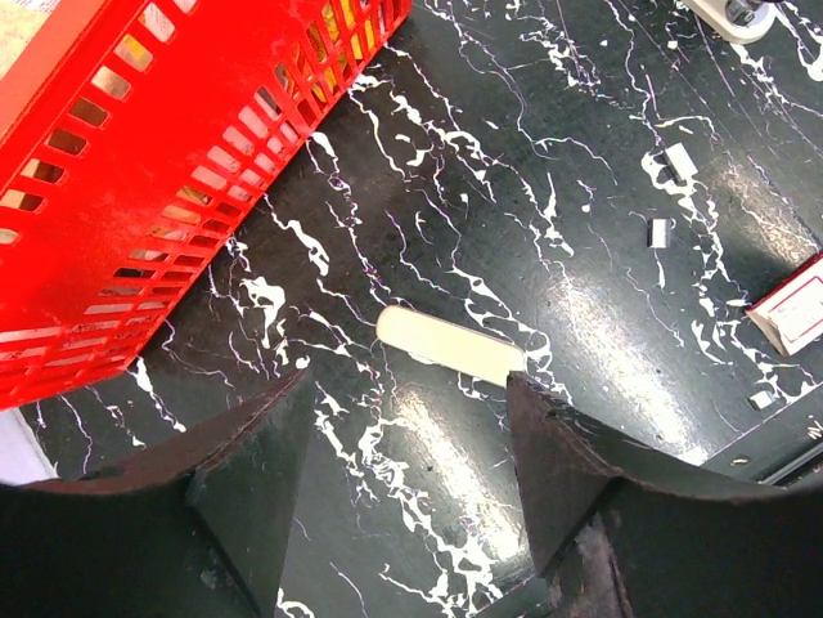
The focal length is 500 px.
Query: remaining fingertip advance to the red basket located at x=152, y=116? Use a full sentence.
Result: In the pointing direction, the distance still to close between the jaws and the red basket located at x=152, y=116 is 141 millimetres.
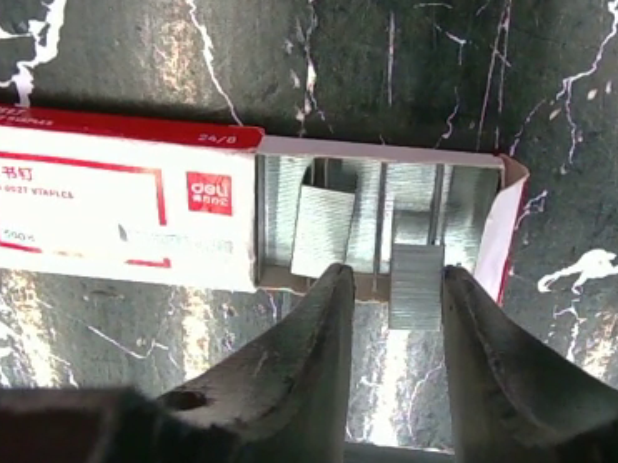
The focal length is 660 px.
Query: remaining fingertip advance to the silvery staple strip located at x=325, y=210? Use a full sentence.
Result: In the pointing direction, the distance still to close between the jaws and the silvery staple strip located at x=325, y=210 is 12 millimetres.
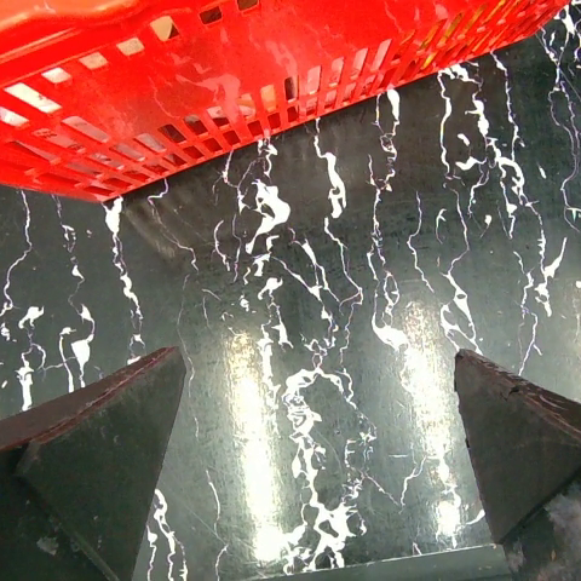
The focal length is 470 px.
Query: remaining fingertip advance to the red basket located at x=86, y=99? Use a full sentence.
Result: In the pointing direction, the distance still to close between the jaws and the red basket located at x=86, y=99 is 117 millimetres.
